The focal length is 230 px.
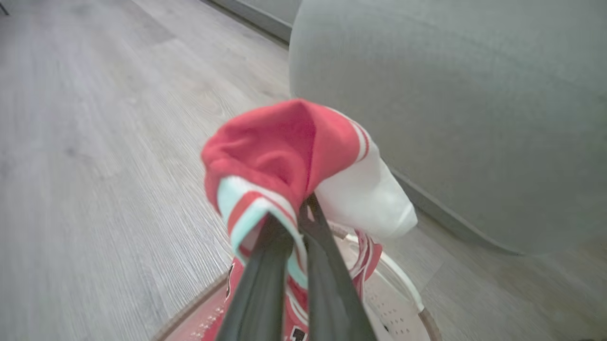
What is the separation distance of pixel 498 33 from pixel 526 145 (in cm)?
14.2

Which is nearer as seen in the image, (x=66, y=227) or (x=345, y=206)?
(x=345, y=206)

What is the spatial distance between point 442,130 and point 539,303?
40.7 centimetres

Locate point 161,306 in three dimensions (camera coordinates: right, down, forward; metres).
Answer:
(-0.244, 0.252, 0.394)

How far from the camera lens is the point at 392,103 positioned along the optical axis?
357 mm

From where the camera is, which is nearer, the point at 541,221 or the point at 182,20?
the point at 541,221

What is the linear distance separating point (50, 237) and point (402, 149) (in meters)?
0.724

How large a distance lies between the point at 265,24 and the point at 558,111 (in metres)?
0.971

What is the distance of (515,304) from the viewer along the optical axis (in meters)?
0.401

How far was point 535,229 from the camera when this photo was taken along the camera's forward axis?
0.981 feet

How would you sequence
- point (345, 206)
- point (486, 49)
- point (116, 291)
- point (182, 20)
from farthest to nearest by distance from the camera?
point (182, 20), point (116, 291), point (486, 49), point (345, 206)

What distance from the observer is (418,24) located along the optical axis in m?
0.306

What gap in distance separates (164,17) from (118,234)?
1.185 meters

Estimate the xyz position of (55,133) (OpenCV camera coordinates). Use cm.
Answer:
(-72.0, -8.5, 64.5)

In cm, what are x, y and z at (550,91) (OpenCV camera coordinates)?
(27.4, -7.9, 23.8)

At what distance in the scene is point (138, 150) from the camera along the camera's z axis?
24.10 inches

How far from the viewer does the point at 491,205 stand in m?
0.322

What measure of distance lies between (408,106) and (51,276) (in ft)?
2.328

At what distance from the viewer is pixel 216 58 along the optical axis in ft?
3.003

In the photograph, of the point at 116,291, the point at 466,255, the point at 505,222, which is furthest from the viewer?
the point at 466,255

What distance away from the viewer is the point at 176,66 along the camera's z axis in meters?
0.871

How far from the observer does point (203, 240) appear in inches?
18.45
